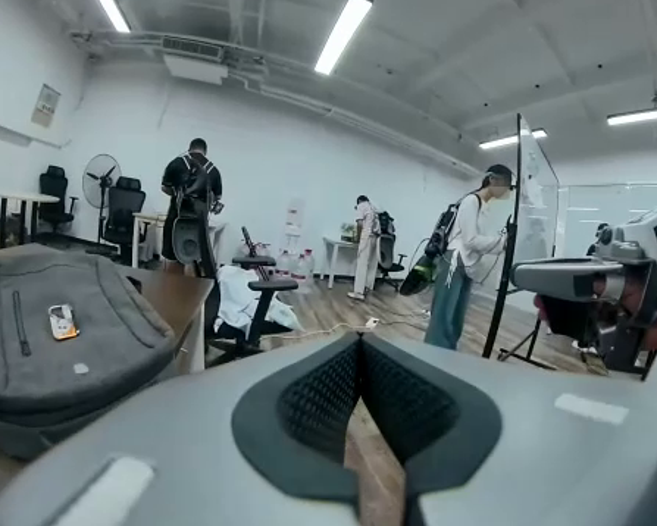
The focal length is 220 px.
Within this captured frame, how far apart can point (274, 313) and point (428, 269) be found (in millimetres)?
1202

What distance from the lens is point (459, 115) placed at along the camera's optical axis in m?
3.242

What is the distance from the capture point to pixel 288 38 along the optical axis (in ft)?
6.819

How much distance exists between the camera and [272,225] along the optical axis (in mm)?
3327

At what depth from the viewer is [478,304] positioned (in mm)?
3102

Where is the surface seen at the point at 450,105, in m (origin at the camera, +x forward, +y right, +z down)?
(2.970, 2.136, -2.776)

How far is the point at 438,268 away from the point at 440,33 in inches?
111.66

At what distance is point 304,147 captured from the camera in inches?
126.43

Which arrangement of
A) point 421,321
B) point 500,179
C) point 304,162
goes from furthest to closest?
point 304,162 → point 421,321 → point 500,179

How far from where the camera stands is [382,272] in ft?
12.344

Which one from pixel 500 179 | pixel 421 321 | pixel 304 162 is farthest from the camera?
pixel 304 162

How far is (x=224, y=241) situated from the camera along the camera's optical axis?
3169 millimetres

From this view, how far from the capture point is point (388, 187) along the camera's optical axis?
3782mm

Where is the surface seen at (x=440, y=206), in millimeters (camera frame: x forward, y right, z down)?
(4225, 2357, -1163)

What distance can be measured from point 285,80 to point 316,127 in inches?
35.18

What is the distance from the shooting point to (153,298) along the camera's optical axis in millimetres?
512

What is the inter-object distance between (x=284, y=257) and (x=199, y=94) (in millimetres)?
2790

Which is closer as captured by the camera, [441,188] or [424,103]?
[424,103]

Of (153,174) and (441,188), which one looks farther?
(441,188)

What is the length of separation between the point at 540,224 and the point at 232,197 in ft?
11.400

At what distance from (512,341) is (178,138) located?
501.9cm

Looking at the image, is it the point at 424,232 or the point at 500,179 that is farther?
the point at 424,232

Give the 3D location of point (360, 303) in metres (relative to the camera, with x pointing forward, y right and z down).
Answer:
(2.900, 0.416, 0.535)
